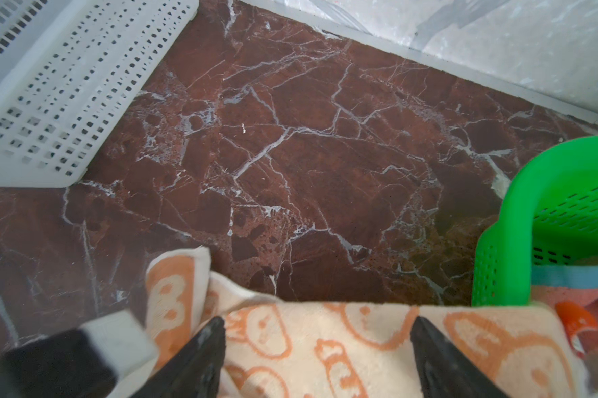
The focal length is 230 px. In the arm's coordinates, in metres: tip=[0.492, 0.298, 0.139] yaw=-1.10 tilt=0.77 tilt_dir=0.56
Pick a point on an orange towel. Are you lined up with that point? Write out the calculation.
Orange towel: pixel (350, 343)
Going straight down, the gripper lands at: (321, 305)
Error right in the picture ≈ 0.019 m
Error up in the picture ≈ -0.021 m
Picture right, in the arm's axes = (cos(yaw), sin(yaw)) = (cos(-1.10), sin(-1.10)) = (0.454, -0.891)
Picture up, in the arm's axes = (-sin(yaw), cos(yaw)) = (0.891, 0.454)
Move = error right × picture right + error up × picture up = 0.019 × (0.454, -0.891) + (-0.021) × (0.891, 0.454) = (-0.010, -0.026) m
Target = tip + move = (0.492, 0.298) + (-0.010, -0.026) = (0.482, 0.272) m
Distance to move = √((-0.010)² + (-0.026)²) = 0.028 m
Lined up (within 0.02 m)? 0.028 ≥ 0.02, so no
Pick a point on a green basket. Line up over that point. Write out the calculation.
Green basket: pixel (562, 169)
Going straight down, the gripper lands at: (321, 305)
Error right in the picture ≈ 0.144 m
Error up in the picture ≈ 0.074 m
Picture right, in the arm's axes = (cos(yaw), sin(yaw)) = (cos(-1.10), sin(-1.10)) = (0.454, -0.891)
Picture up, in the arm's axes = (-sin(yaw), cos(yaw)) = (0.891, 0.454)
Move = error right × picture right + error up × picture up = 0.144 × (0.454, -0.891) + 0.074 × (0.891, 0.454) = (0.131, -0.095) m
Target = tip + move = (0.492, 0.298) + (0.131, -0.095) = (0.623, 0.203) m
Distance to move = √(0.131² + (-0.095)²) = 0.162 m
Lined up before moving (within 0.02 m)? 0.162 ≥ 0.02, so no
